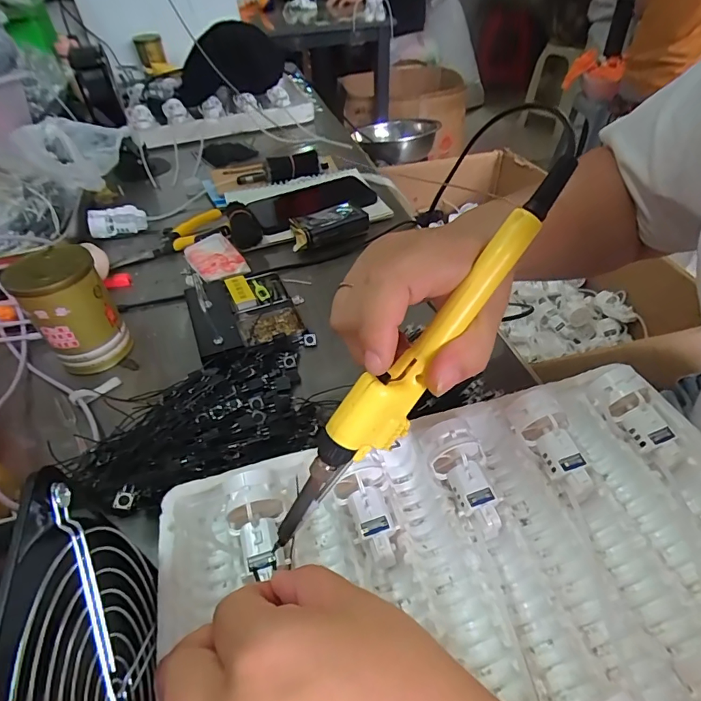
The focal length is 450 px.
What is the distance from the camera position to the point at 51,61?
0.71m

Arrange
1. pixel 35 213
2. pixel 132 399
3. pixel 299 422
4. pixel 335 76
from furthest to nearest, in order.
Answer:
pixel 335 76, pixel 35 213, pixel 132 399, pixel 299 422

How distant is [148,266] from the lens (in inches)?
21.65

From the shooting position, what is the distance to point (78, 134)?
0.60 m

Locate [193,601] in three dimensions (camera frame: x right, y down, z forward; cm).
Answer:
(-9.0, 14.4, 25.9)

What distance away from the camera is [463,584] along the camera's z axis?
0.881 feet

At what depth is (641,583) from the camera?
0.861 ft

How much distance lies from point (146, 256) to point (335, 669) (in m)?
0.52

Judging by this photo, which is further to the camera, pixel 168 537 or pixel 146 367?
pixel 146 367

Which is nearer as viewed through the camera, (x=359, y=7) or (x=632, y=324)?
(x=632, y=324)

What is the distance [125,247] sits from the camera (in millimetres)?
593

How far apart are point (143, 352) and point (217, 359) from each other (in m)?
0.09

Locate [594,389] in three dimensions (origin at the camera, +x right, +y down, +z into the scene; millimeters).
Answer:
(171, 27, 316)

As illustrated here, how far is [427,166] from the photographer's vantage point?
945mm

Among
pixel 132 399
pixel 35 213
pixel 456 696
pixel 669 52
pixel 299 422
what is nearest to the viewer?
pixel 456 696

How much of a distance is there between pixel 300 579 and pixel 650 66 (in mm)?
1713

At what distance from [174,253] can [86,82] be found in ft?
1.50

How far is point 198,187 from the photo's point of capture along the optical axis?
0.69 metres

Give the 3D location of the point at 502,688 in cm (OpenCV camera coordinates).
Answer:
(7.8, 17.4, 23.2)

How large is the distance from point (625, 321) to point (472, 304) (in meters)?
0.61

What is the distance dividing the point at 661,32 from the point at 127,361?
1667 mm

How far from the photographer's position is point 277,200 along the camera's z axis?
24.82 inches

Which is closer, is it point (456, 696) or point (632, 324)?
point (456, 696)
